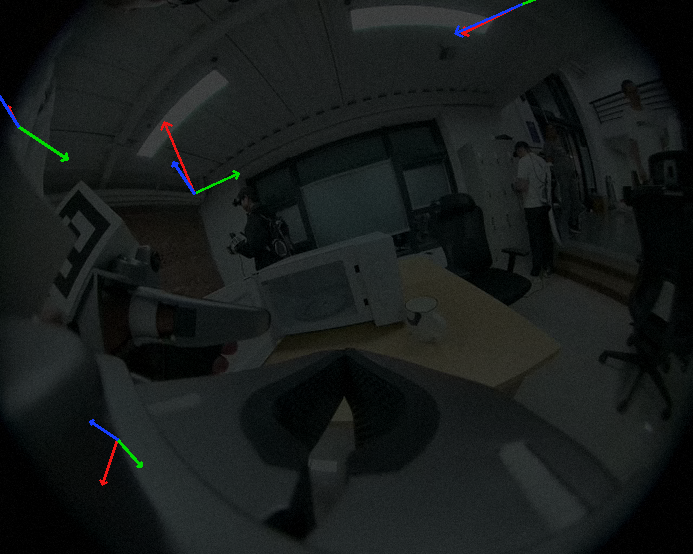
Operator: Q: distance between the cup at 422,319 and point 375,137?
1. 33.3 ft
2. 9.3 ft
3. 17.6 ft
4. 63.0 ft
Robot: 2
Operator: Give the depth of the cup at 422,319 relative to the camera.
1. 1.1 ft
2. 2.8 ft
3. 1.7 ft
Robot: 1
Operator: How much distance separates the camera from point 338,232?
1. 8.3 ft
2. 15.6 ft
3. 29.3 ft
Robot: 1
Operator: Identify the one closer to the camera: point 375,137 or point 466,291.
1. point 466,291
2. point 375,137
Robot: 1
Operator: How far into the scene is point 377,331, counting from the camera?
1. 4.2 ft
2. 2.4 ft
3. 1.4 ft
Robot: 3
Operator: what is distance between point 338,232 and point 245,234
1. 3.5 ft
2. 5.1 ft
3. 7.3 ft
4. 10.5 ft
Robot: 2
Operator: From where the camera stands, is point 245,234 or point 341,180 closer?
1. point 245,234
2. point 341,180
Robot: 1
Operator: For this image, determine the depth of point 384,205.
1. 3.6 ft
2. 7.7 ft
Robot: 2
